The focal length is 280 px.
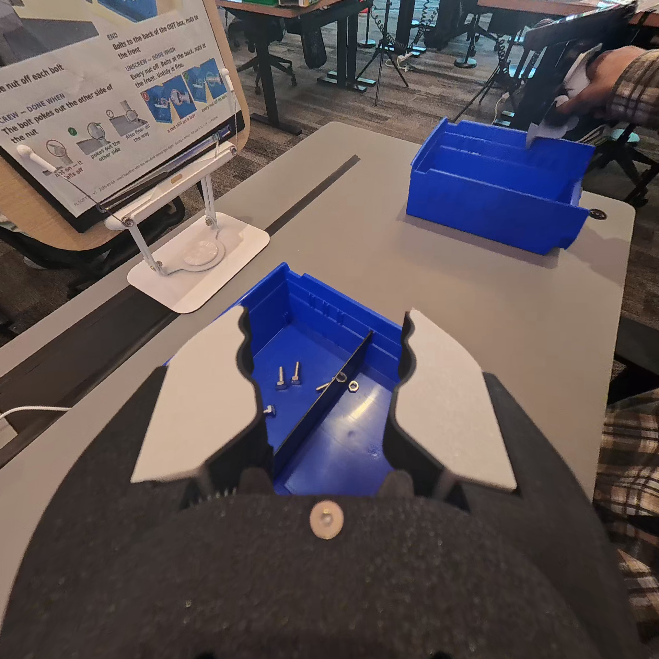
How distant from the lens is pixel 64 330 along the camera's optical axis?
16.94 inches

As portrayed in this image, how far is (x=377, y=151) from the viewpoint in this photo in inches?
27.86

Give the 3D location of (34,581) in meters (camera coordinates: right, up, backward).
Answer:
(-0.048, -0.041, -0.045)

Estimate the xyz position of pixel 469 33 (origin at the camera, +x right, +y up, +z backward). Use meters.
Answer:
(1.755, 3.718, -3.469)

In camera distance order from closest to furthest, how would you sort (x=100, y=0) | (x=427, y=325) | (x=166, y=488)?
(x=166, y=488) → (x=427, y=325) → (x=100, y=0)

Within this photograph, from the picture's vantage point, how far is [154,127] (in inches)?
12.80

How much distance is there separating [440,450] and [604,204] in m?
0.80

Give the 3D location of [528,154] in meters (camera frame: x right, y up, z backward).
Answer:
(0.394, 0.346, -0.547)

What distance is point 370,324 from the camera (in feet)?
1.07

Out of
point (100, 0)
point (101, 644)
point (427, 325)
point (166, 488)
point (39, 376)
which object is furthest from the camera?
point (39, 376)

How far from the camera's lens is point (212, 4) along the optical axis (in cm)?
34.2

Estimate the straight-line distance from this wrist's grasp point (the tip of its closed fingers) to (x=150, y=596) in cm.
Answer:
11.7

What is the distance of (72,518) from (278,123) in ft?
9.57

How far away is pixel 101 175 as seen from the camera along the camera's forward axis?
0.30 metres

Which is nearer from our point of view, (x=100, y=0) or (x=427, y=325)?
(x=427, y=325)

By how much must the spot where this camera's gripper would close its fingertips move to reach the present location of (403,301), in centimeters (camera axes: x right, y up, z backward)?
(12.2, 3.5, -30.7)

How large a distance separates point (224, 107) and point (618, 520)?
704mm

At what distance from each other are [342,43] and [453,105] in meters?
1.17

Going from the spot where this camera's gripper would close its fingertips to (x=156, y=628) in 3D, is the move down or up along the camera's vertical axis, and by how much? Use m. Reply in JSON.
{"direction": "down", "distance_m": 0.051}

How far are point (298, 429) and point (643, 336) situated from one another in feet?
1.93

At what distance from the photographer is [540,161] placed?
546 millimetres

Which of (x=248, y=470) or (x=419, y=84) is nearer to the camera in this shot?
(x=248, y=470)

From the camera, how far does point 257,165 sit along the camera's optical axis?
206.4 centimetres

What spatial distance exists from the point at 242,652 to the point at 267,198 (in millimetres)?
671

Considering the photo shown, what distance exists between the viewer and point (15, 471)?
32.6cm

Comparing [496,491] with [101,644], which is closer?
[101,644]

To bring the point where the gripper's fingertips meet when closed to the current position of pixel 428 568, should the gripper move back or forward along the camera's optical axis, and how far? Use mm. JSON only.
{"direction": "back", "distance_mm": 100}
